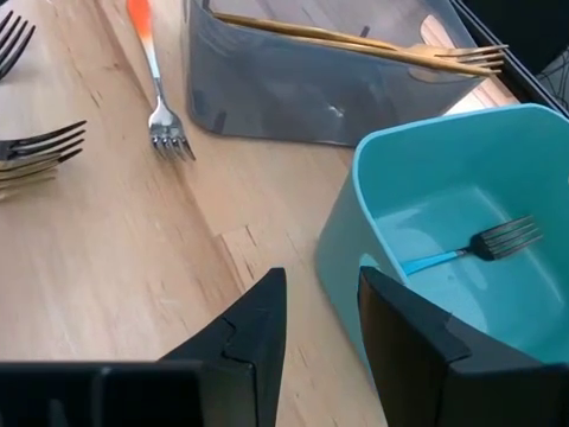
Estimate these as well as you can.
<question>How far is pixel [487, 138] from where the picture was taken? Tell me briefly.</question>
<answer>In this image, the depth of pixel [487, 138] is roughly 0.255 m.</answer>
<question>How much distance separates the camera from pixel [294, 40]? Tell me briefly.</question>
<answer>Pixel [294, 40] appears at a camera distance of 0.206 m.</answer>
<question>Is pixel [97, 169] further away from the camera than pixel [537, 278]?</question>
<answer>no</answer>
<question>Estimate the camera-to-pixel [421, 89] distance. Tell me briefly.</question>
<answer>The camera is separated from pixel [421, 89] by 0.249 m.</answer>
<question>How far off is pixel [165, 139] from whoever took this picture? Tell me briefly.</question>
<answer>Relative to the camera, pixel [165, 139] sits at a depth of 0.239 m.</answer>
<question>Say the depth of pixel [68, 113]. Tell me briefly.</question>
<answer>The z-distance from the camera to pixel [68, 113] is 0.230 m.</answer>
